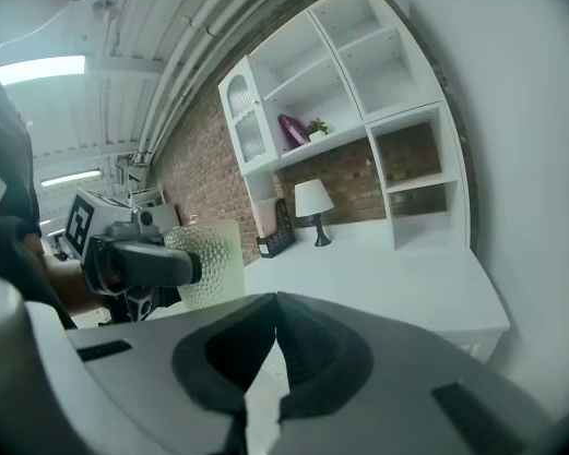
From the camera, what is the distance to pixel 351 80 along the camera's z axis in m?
0.454

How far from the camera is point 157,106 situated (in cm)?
132.8

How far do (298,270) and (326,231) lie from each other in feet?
1.204

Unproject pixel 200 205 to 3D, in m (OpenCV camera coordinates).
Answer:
(-1.087, -0.272, 1.974)

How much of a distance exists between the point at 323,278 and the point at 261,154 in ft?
2.127

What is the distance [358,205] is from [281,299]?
3.028ft

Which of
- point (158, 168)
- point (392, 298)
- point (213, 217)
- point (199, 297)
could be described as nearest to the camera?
point (199, 297)

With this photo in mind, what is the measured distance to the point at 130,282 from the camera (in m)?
0.101

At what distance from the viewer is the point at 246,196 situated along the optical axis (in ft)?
4.666

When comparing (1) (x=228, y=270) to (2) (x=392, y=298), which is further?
(2) (x=392, y=298)

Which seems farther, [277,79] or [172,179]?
[172,179]

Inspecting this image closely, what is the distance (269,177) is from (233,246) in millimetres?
996

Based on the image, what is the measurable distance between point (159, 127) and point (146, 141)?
0.526 metres

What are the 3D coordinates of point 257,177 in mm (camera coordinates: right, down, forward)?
(-171, -315, 995)

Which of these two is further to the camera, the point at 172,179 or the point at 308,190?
the point at 172,179

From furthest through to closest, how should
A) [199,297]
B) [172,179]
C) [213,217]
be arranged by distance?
[172,179] > [213,217] > [199,297]

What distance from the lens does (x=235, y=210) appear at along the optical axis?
1571 mm

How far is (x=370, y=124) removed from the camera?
1.591 feet

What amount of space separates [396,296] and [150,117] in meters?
2.633

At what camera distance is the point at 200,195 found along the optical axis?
1904 millimetres

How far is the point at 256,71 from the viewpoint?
66.4 centimetres

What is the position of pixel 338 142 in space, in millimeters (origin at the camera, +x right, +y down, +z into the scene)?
(254, -395, 697)

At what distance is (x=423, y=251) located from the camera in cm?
51.0
